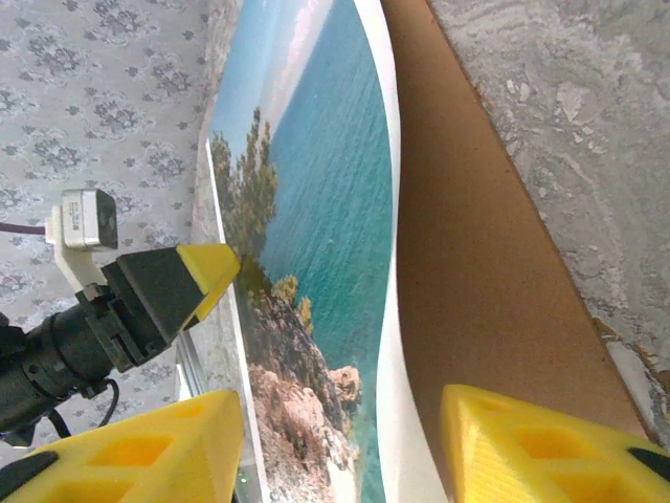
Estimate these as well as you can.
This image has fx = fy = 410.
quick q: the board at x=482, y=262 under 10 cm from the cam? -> No
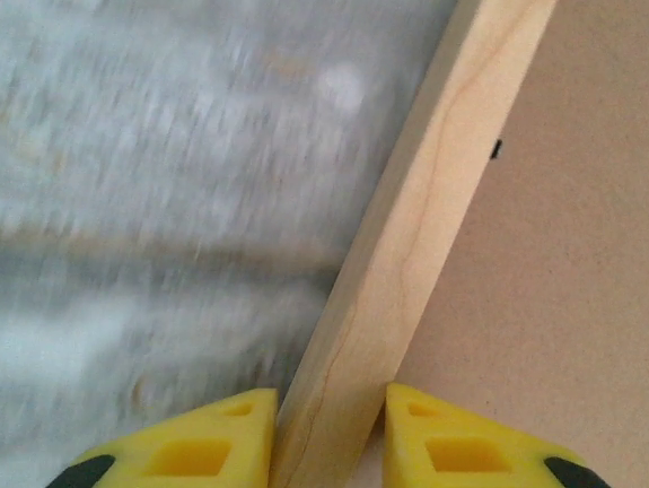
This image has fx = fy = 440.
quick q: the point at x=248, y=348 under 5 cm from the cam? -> No
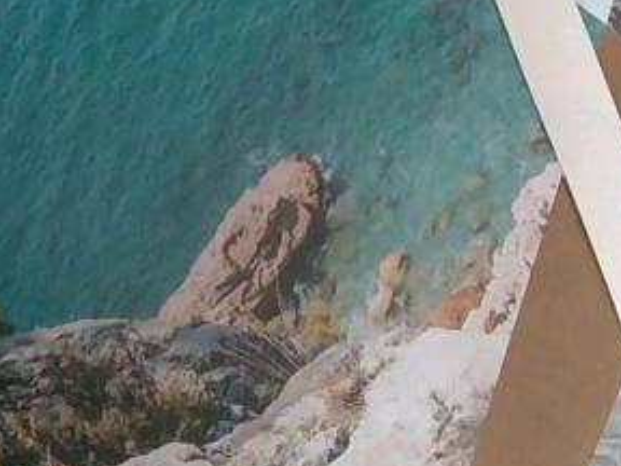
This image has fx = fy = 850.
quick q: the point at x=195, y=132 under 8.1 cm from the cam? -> No
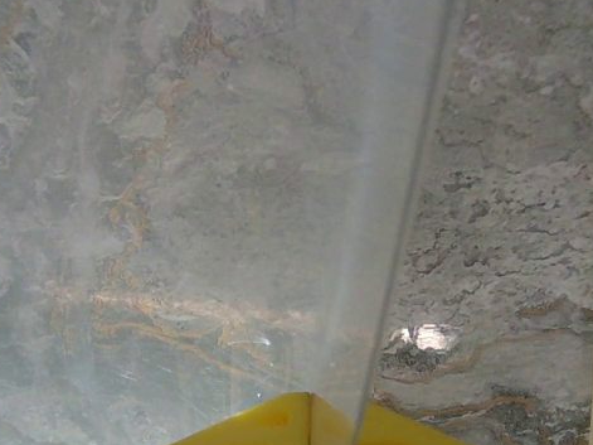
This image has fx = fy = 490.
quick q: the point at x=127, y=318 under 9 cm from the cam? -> No
